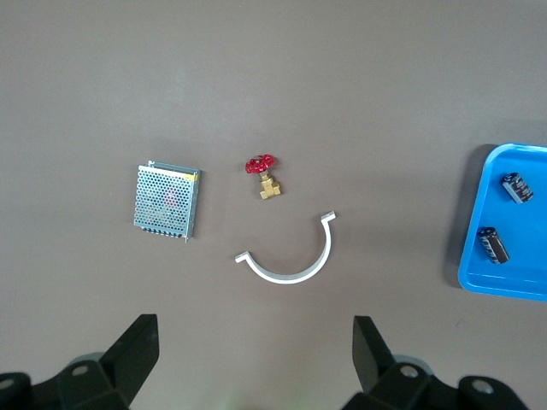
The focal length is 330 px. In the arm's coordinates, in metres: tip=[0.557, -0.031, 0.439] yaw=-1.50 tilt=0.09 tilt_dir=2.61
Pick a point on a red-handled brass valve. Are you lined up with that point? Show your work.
Red-handled brass valve: at (259, 166)
Where the gripper would land: (283, 202)
Gap right in the picture ~ -0.038 m
Gap up in the picture ~ 0.068 m
Picture right, in the arm's axes = (cos(yaw), sin(yaw)) = (cos(-1.50), sin(-1.50)) = (0.071, -0.997)
Picture up, in the arm's axes = (-sin(yaw), cos(yaw)) = (0.997, 0.071)
Move = gap right * picture right + gap up * picture up = -0.038 * (0.071, -0.997) + 0.068 * (0.997, 0.071) = (0.065, 0.043) m
Goal = tip + move = (0.557, -0.031) + (0.065, 0.043) = (0.622, 0.012) m
Length of the move = sqrt(0.065**2 + 0.043**2) = 0.078 m
Lined up (within 0.02 m)? 0.078 >= 0.02, so no
